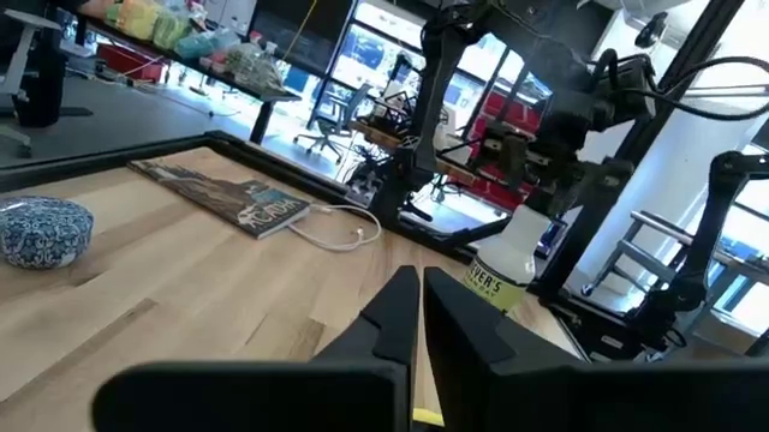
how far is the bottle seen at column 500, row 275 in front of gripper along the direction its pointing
About 11.0 inches.
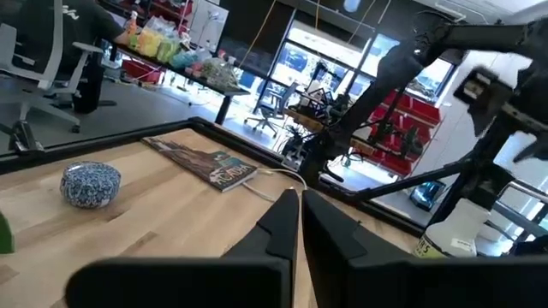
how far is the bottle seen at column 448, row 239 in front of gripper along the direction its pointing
About 9.2 inches.
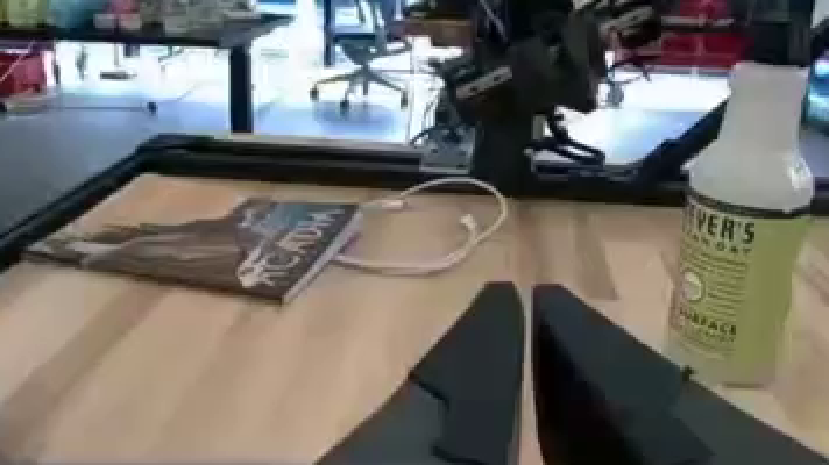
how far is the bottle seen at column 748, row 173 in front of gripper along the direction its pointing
About 11.3 inches.
